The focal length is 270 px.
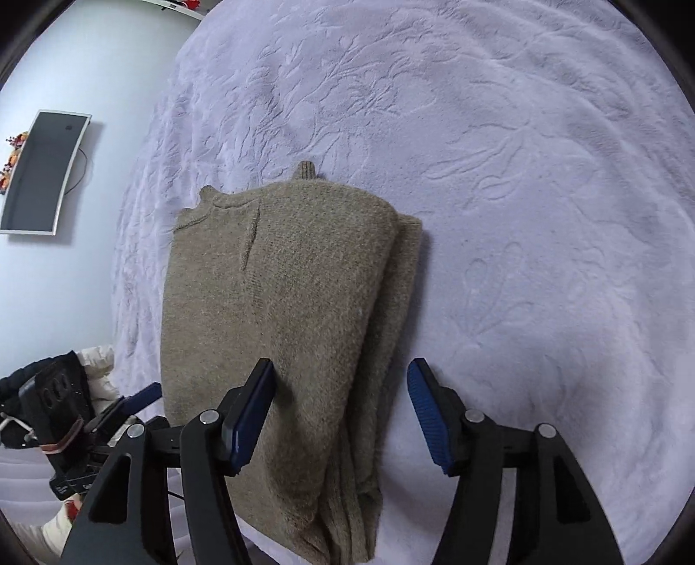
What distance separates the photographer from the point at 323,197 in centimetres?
12.0

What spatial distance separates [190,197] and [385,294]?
0.293 metres

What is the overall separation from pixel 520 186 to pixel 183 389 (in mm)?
250

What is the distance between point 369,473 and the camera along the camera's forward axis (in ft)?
0.410

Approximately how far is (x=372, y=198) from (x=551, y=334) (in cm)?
10.1

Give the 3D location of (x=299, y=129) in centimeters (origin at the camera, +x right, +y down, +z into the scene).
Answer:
(-3.3, -12.9, 17.5)

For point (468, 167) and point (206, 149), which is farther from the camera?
point (206, 149)

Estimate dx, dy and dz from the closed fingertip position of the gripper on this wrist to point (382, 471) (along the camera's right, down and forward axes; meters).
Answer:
(0.023, 0.069, 0.006)

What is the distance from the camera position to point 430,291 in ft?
0.410

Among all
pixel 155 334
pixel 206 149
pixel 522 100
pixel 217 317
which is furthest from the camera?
pixel 155 334

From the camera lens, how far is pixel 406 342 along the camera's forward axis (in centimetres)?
13.1

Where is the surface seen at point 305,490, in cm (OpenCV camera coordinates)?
(-1.8, 9.5, 10.6)

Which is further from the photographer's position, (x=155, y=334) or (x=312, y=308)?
(x=155, y=334)

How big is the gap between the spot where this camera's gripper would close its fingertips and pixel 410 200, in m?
0.093

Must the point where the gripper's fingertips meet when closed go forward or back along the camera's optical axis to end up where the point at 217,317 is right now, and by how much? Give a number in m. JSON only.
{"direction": "forward", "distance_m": 0.033}

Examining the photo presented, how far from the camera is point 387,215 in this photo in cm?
11.0

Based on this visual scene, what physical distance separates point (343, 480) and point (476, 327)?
101 millimetres

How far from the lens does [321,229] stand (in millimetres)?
117

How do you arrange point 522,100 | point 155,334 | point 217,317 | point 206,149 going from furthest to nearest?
point 155,334 → point 206,149 → point 217,317 → point 522,100

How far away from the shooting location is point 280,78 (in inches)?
7.74

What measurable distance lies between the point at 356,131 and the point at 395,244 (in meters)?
0.088

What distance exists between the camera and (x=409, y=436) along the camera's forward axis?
12.8 cm

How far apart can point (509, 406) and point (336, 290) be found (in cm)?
9.8

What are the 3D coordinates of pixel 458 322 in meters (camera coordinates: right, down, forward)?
(0.054, 0.012, 0.117)

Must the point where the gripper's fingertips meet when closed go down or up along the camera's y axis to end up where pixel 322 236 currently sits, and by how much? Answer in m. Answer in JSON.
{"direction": "up", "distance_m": 0.063}

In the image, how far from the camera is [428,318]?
12.5 cm

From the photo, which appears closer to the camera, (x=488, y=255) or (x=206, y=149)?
(x=488, y=255)
